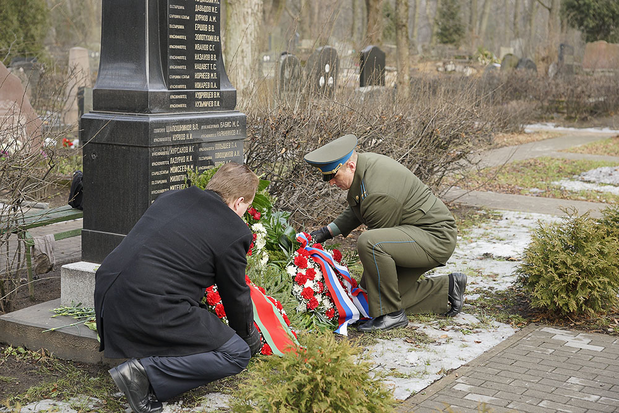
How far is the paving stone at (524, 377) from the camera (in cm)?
422.7
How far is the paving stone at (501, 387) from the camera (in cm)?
404.7
